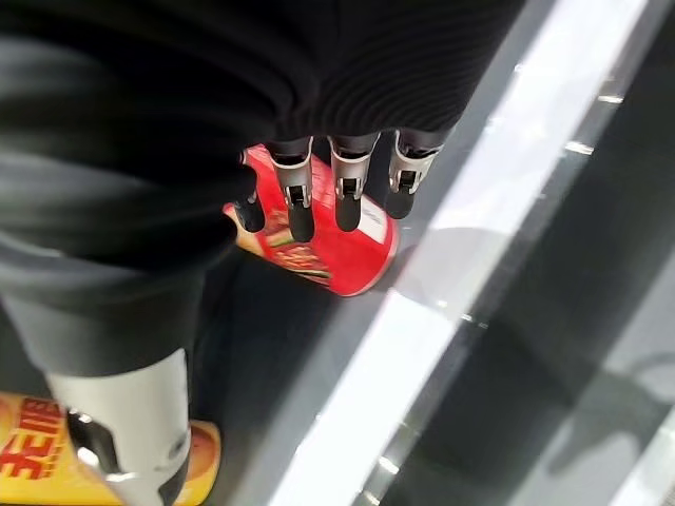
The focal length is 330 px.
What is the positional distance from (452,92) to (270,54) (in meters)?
0.043

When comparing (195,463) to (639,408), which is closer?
(639,408)

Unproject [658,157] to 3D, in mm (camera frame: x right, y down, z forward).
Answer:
(144, -48, 138)

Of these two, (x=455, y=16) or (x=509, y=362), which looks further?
(x=509, y=362)

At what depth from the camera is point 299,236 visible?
0.546ft

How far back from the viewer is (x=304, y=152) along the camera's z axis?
124mm

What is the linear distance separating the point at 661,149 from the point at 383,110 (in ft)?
0.491

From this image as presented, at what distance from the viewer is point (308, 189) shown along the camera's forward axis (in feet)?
0.474

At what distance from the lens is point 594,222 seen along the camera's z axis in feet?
0.482

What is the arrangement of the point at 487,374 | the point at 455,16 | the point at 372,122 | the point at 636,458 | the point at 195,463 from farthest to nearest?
the point at 195,463
the point at 487,374
the point at 636,458
the point at 372,122
the point at 455,16

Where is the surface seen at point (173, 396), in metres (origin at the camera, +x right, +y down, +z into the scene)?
(-0.031, 0.027, 0.069)

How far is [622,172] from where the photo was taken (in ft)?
0.473

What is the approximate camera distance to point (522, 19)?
188 millimetres

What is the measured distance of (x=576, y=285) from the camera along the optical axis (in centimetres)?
14.6

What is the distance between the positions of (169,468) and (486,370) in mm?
141

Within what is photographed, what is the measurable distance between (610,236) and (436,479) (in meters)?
0.137

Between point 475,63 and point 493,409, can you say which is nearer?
point 475,63

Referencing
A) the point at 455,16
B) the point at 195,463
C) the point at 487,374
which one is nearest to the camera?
the point at 455,16

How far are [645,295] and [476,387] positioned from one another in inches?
3.09

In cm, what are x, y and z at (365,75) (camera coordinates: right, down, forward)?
(0.8, -3.4, 5.8)

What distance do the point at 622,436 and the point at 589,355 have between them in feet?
0.104

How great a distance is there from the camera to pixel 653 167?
0.454 ft

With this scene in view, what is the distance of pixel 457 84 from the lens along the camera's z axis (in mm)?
67
